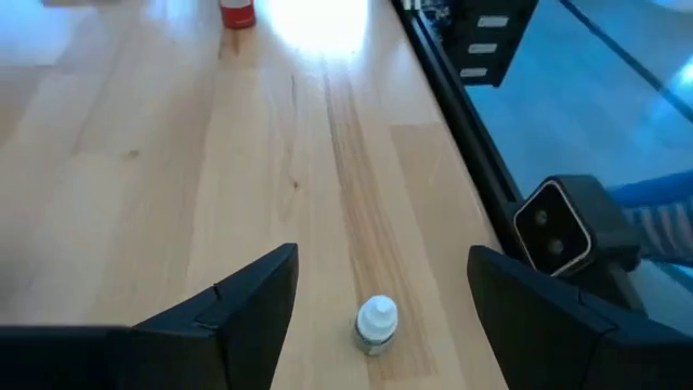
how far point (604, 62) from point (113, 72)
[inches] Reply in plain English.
From point (604, 62) to point (113, 72) it is 93.8 inches.
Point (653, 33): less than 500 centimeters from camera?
yes
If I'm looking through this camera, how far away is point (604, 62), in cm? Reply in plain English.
The range from the camera to point (604, 62) is 192.5 centimeters.
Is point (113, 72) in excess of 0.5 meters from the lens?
no
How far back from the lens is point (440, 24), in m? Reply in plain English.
Measured from the camera, point (440, 24) is 0.531 meters away.
